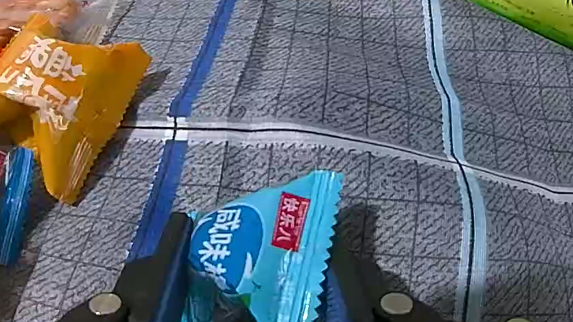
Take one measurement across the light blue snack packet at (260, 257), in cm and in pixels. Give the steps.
Real span ≈ 3.3 cm
Edges: (189, 249), (325, 266)
Apparent span = √((325 - 189)² + (266 - 249)²) = 137 px
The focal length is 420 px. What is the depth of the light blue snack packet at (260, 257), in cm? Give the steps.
Distance = focal length · real span / apparent span = 420 · 3.3 / 137 = 10.1 cm
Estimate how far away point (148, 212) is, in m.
0.134
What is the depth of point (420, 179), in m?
0.136
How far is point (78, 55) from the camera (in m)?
0.139
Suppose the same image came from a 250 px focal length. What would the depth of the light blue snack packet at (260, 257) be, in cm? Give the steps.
Distance = focal length · real span / apparent span = 250 · 3.3 / 137 = 6.0 cm
